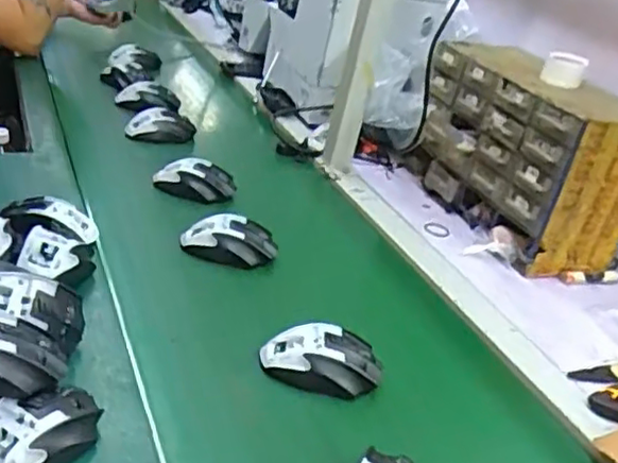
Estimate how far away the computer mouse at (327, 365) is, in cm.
68.7
